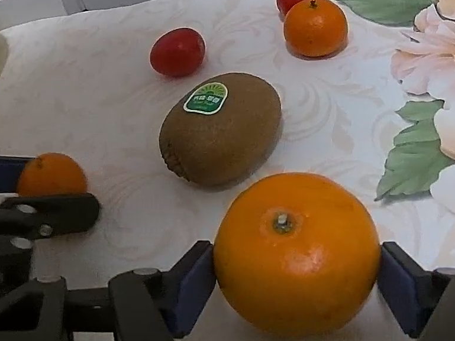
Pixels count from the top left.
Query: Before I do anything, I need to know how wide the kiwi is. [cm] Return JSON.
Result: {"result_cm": 6.0}
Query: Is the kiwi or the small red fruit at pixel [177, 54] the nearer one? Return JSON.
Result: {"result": "kiwi"}
